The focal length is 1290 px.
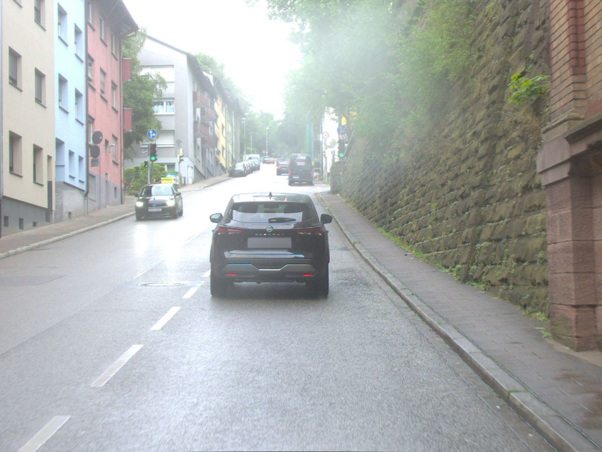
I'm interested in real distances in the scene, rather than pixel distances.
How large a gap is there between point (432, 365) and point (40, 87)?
33471 millimetres

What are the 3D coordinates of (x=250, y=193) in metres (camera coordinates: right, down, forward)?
(-0.73, -0.47, 18.82)

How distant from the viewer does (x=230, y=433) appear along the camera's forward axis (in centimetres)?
880

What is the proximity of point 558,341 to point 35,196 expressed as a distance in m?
31.8

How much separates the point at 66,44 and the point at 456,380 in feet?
130

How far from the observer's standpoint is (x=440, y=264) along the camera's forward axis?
26355mm

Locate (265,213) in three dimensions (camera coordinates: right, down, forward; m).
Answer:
(-0.52, -0.18, 18.76)

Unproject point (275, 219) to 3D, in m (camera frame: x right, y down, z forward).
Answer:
(-0.36, -0.09, 18.79)

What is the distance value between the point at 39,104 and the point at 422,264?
2096 centimetres

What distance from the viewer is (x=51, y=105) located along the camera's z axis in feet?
149

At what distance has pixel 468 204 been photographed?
2389cm

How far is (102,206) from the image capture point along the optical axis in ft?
191

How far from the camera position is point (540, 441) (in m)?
8.64

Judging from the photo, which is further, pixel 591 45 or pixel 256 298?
pixel 256 298

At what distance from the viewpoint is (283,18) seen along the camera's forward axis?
66.9m

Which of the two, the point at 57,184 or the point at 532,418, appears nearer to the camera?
the point at 532,418

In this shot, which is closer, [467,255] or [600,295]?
[600,295]

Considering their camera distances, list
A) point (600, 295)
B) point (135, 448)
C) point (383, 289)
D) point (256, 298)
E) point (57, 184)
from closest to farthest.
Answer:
1. point (135, 448)
2. point (600, 295)
3. point (256, 298)
4. point (383, 289)
5. point (57, 184)

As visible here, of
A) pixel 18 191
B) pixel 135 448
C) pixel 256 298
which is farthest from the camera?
pixel 18 191

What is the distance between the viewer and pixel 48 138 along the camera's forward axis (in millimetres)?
44952

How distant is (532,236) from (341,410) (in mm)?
7926

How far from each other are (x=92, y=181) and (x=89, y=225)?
7416mm

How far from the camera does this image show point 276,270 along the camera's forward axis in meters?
18.7
